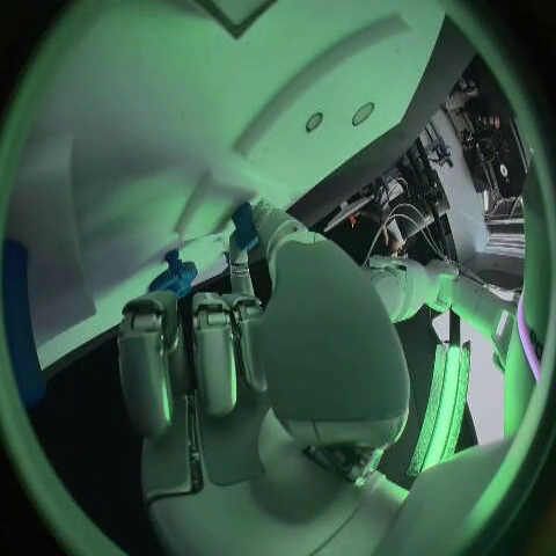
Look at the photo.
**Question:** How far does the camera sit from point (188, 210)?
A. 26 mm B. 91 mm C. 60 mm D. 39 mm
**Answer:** B. 91 mm

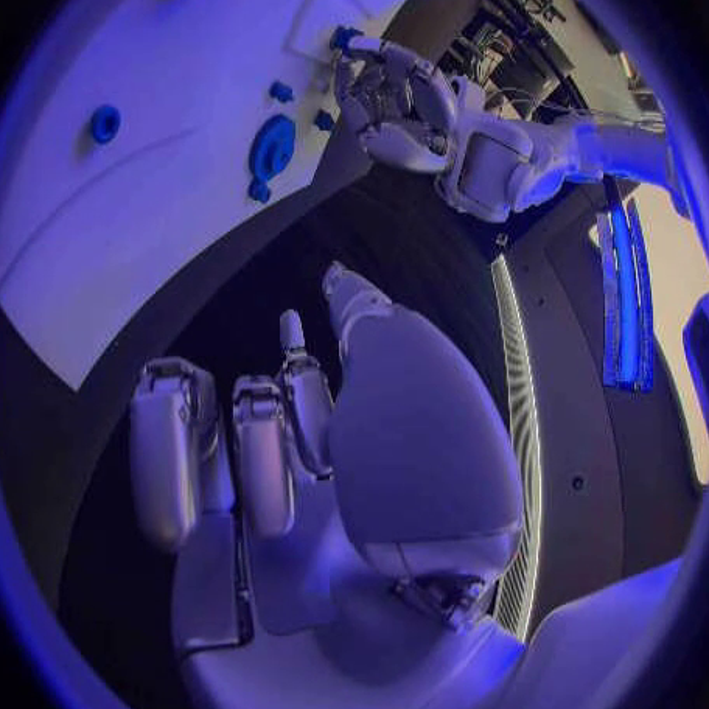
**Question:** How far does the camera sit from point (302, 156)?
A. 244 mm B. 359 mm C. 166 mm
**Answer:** A. 244 mm

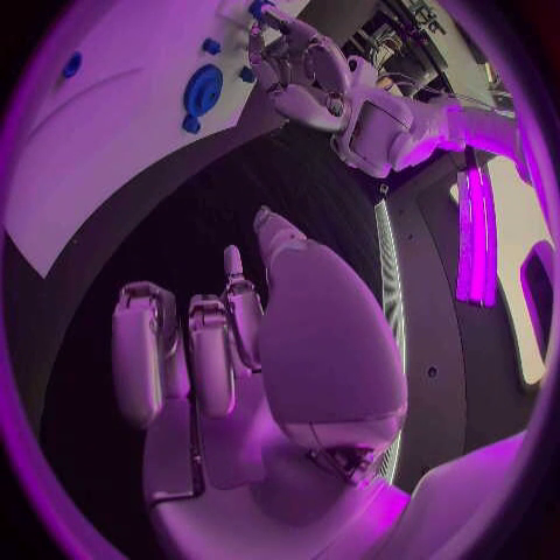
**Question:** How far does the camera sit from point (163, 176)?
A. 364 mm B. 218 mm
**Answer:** B. 218 mm

